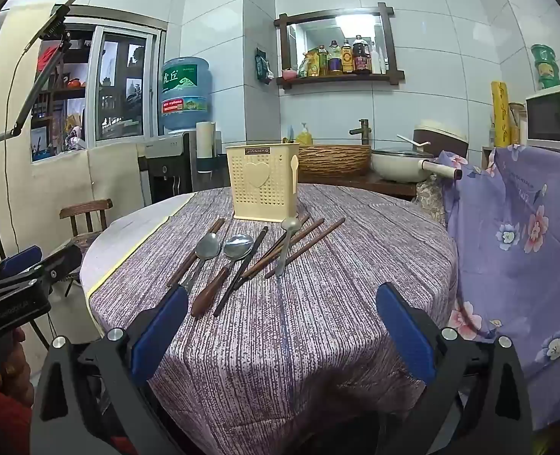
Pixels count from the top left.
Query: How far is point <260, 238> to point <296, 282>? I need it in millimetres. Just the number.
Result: 136
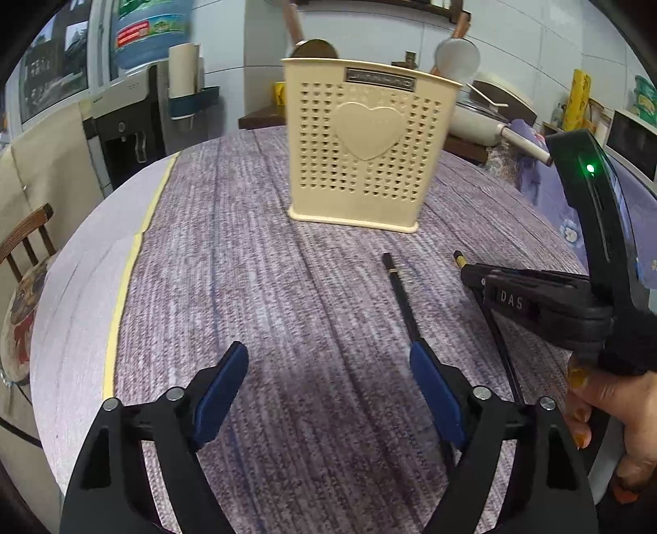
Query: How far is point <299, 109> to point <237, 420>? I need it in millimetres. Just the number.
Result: 216
